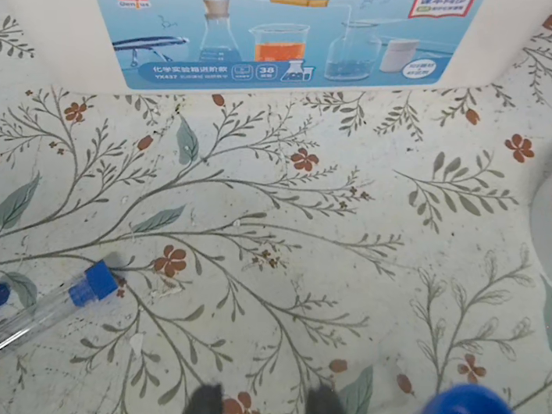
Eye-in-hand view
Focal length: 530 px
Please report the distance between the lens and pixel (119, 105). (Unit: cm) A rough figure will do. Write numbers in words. thirty-one centimetres
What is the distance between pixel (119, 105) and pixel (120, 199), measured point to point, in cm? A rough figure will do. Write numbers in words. six centimetres
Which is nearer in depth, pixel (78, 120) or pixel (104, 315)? pixel (104, 315)
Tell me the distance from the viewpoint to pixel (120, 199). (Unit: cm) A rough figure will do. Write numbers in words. twenty-nine centimetres
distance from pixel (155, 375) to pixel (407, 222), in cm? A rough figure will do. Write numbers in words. fifteen centimetres
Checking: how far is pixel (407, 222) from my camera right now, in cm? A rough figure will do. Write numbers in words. twenty-nine centimetres
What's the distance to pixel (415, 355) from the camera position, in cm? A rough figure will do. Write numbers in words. twenty-six centimetres
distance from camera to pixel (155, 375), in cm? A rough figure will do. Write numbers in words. twenty-six centimetres
